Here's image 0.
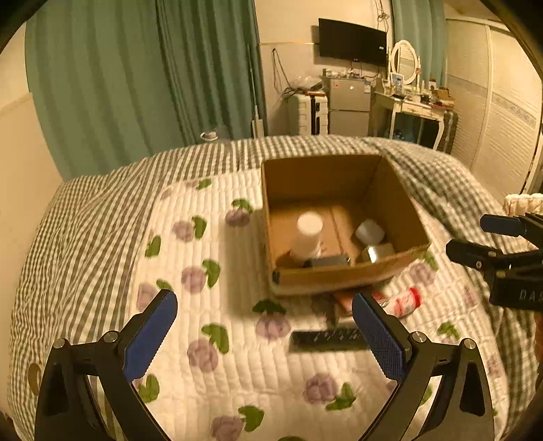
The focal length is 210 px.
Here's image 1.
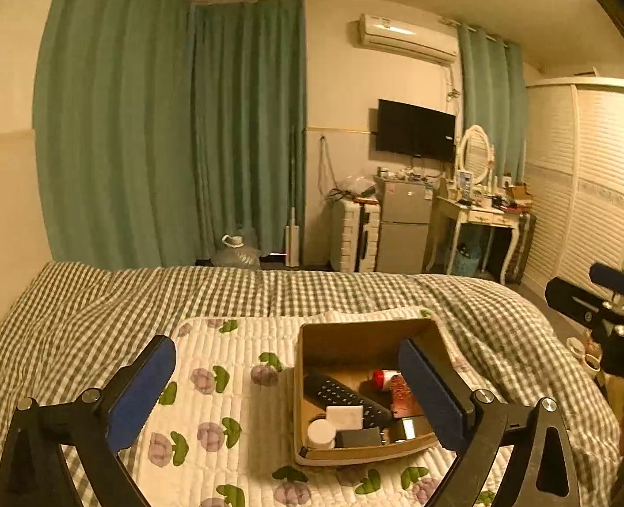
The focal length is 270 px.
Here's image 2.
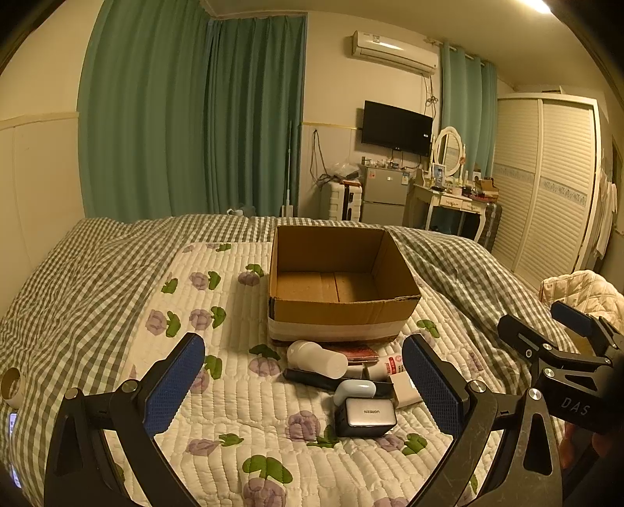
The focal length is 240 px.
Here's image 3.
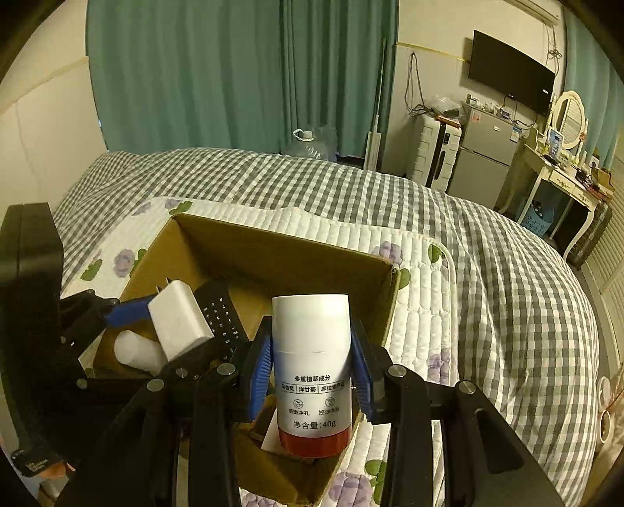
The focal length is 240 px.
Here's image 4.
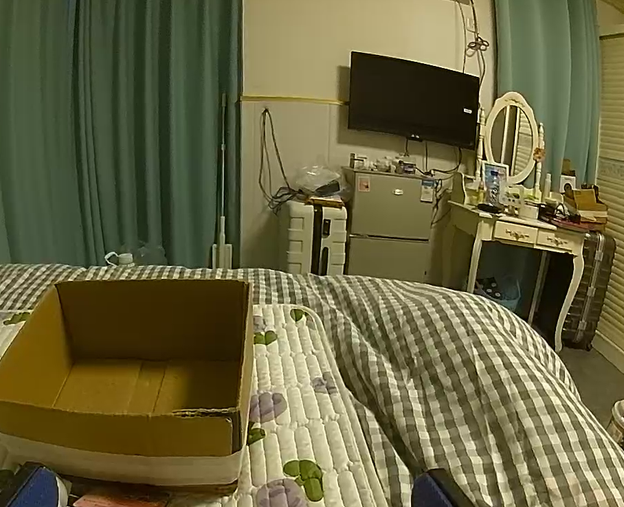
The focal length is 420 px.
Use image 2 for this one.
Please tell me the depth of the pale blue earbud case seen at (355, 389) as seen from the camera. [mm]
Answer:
251 mm.
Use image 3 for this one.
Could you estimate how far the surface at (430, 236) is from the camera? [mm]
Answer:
317 mm.
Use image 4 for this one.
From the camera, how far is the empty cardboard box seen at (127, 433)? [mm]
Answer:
262 mm.
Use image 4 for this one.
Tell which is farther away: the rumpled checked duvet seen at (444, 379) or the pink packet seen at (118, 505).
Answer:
The rumpled checked duvet.
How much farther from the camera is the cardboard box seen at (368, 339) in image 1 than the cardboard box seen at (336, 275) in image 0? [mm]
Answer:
177 mm.
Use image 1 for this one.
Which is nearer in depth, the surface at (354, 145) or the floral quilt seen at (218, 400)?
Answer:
The floral quilt seen at (218, 400).
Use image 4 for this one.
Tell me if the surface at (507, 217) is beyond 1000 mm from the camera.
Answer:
Yes.
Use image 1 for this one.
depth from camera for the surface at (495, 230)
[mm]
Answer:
2195 mm.
